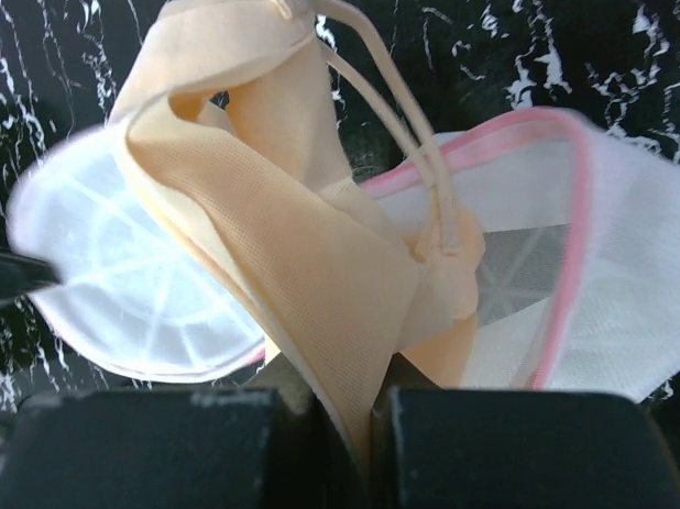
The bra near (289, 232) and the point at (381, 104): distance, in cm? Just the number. 16.9
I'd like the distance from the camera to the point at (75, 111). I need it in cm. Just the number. 34.9
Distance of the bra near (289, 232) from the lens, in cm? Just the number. 8.9
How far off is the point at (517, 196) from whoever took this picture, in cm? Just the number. 21.1
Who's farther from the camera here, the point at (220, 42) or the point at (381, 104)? point at (381, 104)
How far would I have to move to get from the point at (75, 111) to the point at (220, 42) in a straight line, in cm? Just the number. 31.3
